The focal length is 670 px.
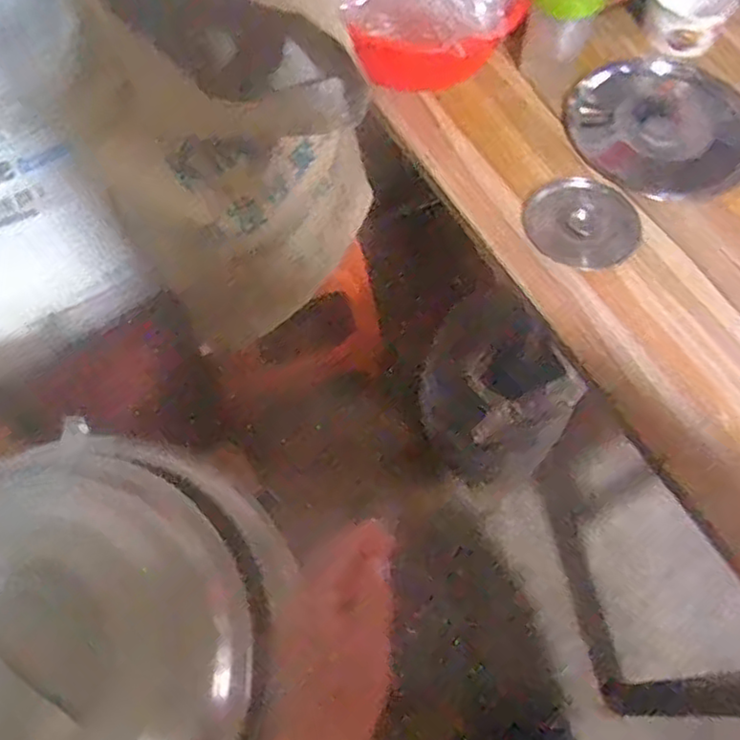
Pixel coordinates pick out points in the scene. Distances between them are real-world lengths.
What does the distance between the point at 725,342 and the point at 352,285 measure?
641mm

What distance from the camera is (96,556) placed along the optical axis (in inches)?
18.74

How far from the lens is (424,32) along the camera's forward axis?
0.839 metres

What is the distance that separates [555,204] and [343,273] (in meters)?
0.467

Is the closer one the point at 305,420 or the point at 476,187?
the point at 476,187

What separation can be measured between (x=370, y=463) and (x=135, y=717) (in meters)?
0.918

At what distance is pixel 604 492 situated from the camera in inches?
50.98

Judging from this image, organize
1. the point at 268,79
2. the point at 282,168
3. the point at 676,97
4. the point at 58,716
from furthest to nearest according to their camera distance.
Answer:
1. the point at 676,97
2. the point at 282,168
3. the point at 268,79
4. the point at 58,716

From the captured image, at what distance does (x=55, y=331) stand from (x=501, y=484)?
864 millimetres

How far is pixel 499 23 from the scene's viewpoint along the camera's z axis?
800mm

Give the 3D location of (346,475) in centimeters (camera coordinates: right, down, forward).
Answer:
(-4.7, 21.1, 134.4)

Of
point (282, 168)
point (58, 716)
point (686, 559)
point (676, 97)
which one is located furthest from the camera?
point (686, 559)

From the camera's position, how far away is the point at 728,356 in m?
0.731

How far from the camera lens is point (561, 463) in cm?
130.4

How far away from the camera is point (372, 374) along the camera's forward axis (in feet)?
4.272

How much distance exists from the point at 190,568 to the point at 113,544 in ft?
0.189

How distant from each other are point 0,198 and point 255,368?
0.553 metres

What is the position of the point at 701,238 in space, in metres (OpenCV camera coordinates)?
(0.392, -0.156, 0.796)

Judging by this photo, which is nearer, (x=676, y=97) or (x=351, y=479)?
(x=676, y=97)

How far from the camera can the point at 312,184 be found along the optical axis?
34.06 inches

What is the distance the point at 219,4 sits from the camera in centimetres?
62.9

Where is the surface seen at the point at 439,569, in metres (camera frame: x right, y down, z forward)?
(0.143, 0.410, 1.385)

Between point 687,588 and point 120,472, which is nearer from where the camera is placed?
point 120,472
